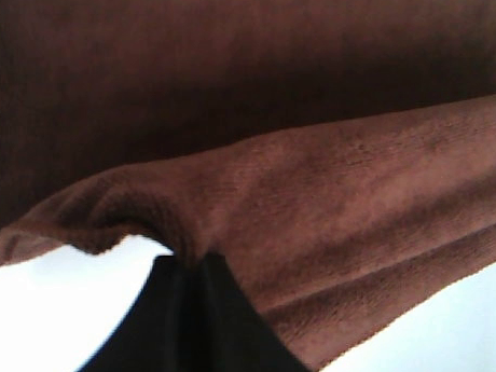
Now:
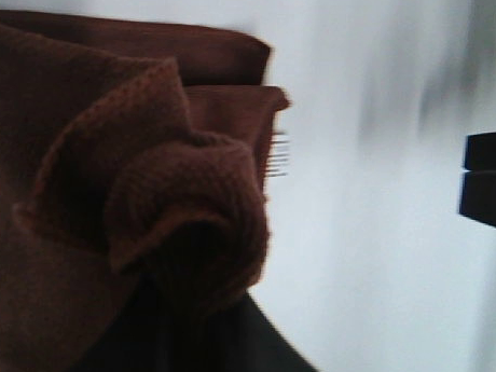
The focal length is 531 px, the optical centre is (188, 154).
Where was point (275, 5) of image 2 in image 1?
out of view
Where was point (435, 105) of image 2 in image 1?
out of view
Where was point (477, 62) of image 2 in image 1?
out of view
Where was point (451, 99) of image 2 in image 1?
out of view
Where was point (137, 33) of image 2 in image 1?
out of view
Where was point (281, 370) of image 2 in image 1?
on the gripper
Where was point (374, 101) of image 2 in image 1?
out of view
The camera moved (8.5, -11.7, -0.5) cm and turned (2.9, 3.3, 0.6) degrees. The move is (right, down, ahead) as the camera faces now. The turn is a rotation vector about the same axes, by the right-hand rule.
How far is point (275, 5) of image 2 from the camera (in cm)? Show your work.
Match in image 1: out of view, so can't triangulate
Depth by eye ≈ 27.3 cm
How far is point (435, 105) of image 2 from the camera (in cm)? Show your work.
Match in image 1: out of view, so can't triangulate
Depth by eye ≈ 36.9 cm
